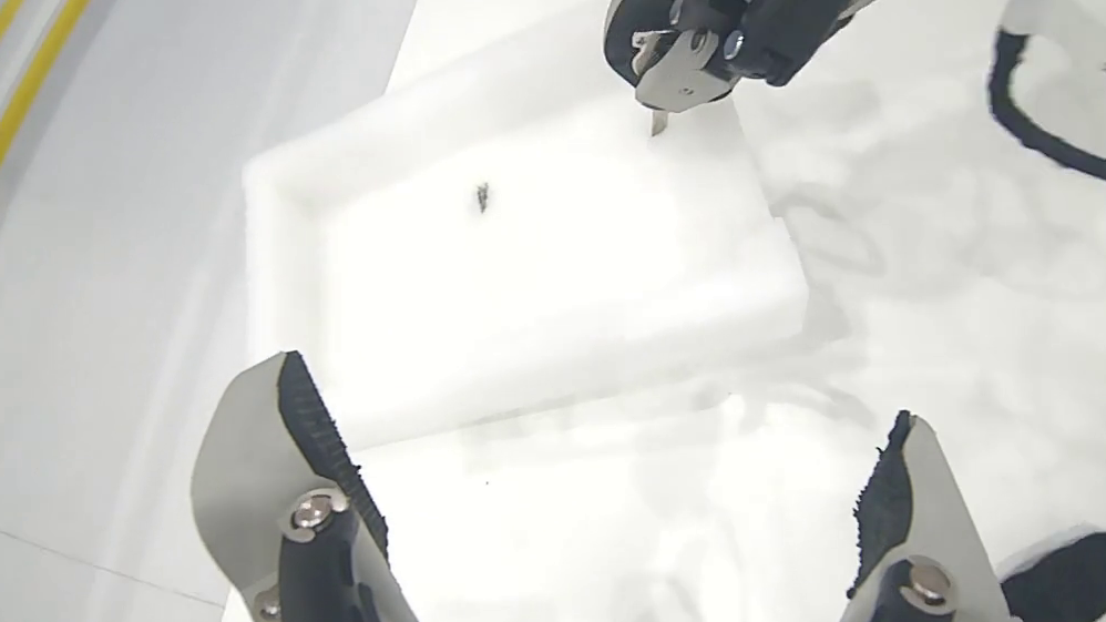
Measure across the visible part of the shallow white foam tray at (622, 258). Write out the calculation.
Physical size ≈ 26.4 cm
Edge pixels: (251, 329), (745, 151)
Size in the image = √((745 - 251)² + (329 - 151)²) = 525 px
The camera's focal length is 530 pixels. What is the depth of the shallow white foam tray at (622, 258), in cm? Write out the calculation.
Distance from the camera = focal length · physical size / size in the image = 530 · 26.4 / 525 = 26.7 cm
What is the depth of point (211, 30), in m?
1.283
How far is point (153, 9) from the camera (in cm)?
133.8
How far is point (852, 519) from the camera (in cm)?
24.4
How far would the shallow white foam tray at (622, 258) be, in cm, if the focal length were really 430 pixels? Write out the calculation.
Distance from the camera = focal length · physical size / size in the image = 430 · 26.4 / 525 = 21.6 cm
